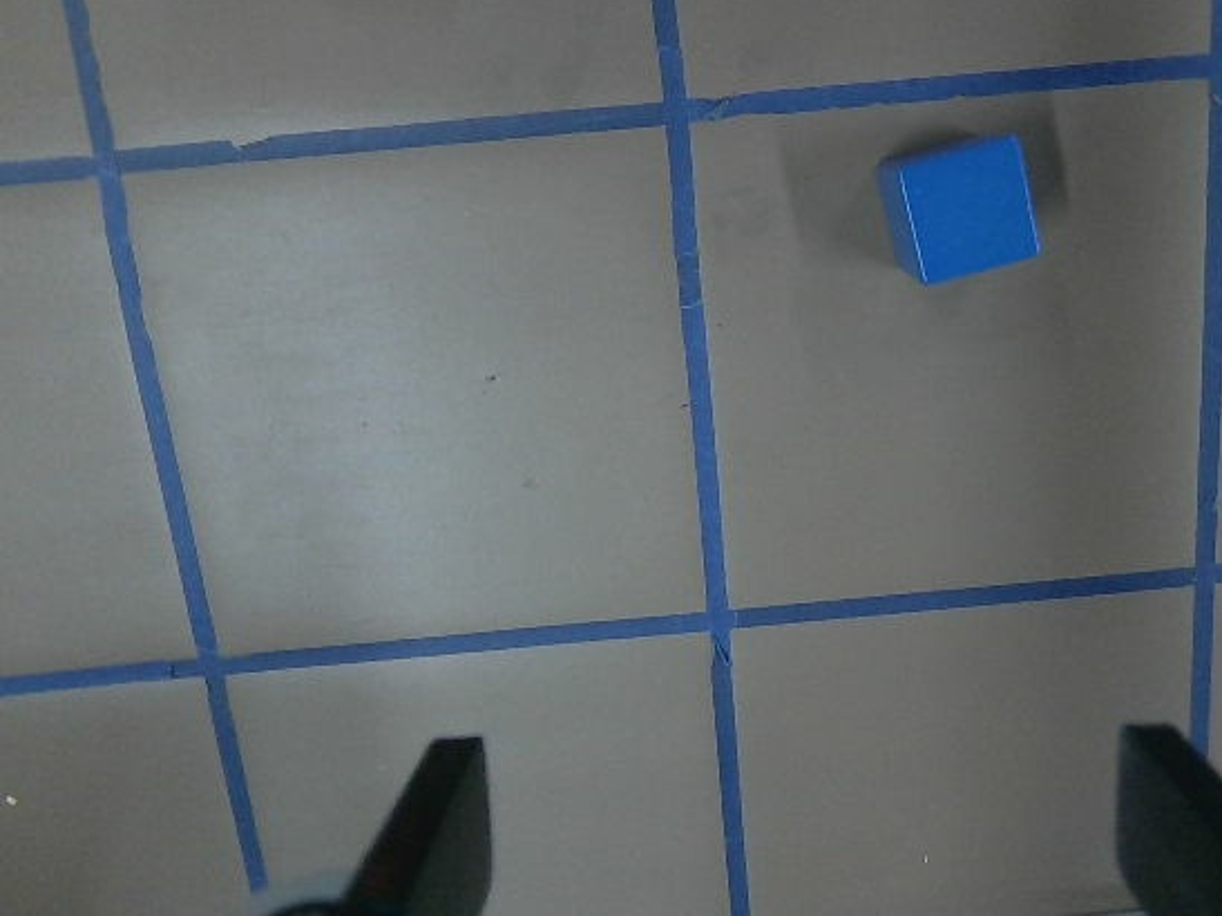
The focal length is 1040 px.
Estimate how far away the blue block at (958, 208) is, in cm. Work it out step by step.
Real size ≈ 5.0 cm
Endpoints: (946, 147), (972, 272)
Apparent size = sqrt((972 - 946)^2 + (272 - 147)^2) = 128 px
Distance from the camera = focal length * real size / apparent size = 1040 * 5.0 / 128 = 40.6 cm
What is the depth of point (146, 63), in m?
0.434
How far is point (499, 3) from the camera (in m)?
0.434
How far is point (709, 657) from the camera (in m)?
0.507
